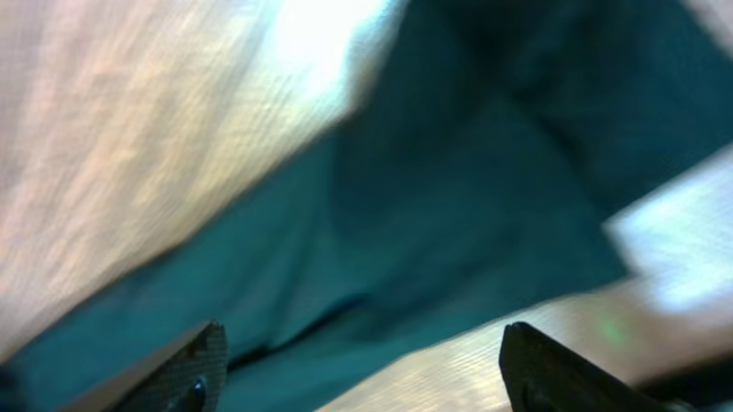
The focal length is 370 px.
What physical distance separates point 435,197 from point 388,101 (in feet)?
0.171

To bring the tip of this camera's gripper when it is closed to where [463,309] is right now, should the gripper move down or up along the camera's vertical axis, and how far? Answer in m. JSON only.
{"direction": "down", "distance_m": 0.026}

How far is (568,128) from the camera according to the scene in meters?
0.154

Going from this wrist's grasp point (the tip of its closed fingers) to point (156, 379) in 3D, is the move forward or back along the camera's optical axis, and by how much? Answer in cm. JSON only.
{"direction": "back", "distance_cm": 3.0}

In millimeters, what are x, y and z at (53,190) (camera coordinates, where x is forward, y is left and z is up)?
(227, 191, 9)

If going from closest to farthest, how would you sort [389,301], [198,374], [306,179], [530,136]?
1. [198,374]
2. [530,136]
3. [306,179]
4. [389,301]

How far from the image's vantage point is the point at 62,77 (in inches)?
7.21

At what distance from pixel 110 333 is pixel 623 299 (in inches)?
14.27

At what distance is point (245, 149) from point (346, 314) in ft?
0.388

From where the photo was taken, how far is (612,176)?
0.161m

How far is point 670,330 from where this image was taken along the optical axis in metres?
0.200

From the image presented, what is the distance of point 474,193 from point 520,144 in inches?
1.21

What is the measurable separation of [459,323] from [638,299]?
94 millimetres

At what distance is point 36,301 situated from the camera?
298 millimetres

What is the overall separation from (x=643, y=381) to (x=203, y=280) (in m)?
0.271

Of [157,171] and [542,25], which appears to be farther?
[157,171]

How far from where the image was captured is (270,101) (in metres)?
0.171

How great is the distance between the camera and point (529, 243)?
0.186 m

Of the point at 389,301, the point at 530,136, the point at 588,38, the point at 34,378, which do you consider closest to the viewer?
the point at 588,38

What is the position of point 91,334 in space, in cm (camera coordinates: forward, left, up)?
(30.6, 22.7, -10.9)

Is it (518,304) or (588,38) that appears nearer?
(588,38)

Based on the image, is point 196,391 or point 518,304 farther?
point 518,304

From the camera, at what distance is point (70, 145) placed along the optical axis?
0.206 metres

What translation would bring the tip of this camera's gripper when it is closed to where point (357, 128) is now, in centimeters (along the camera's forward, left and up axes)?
(7.6, 0.2, 7.0)

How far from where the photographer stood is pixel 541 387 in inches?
2.98

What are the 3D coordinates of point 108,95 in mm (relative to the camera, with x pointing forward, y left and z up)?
(184, 128, 55)

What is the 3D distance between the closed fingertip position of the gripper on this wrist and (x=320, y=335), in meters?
0.161
